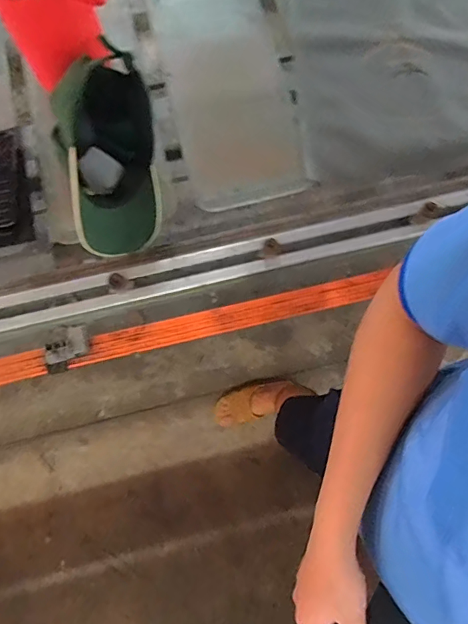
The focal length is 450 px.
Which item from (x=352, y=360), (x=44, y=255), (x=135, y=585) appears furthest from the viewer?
(x=135, y=585)

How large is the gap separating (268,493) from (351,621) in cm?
92.5

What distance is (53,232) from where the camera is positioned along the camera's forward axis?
71.2cm

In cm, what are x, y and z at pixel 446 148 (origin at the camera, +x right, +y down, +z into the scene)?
(35.0, -27.0, 74.5)

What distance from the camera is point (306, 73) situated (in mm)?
743

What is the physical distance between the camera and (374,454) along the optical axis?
1.365ft

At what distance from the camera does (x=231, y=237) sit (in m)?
0.70

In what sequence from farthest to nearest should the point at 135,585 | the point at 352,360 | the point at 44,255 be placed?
the point at 135,585 > the point at 44,255 > the point at 352,360

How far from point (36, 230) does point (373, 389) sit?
1.854 feet

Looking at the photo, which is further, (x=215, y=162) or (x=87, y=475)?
(x=87, y=475)

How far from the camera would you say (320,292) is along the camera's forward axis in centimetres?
97.4

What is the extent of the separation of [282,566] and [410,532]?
1070 millimetres

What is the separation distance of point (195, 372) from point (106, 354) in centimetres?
48.5

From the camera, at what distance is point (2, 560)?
1279 millimetres

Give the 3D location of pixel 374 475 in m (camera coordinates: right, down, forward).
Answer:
(0.129, 0.150, 0.416)

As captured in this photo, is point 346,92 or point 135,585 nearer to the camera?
point 346,92

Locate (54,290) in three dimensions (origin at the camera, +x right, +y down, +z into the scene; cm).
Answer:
(-26.5, -3.2, 66.6)

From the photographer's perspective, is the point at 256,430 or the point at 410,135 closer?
the point at 410,135

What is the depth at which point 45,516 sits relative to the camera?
4.278ft

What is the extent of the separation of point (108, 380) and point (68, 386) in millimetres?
122

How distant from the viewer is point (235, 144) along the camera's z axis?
0.73 meters

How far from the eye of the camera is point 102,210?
66.5 cm

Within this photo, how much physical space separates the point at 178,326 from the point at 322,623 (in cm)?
62.6
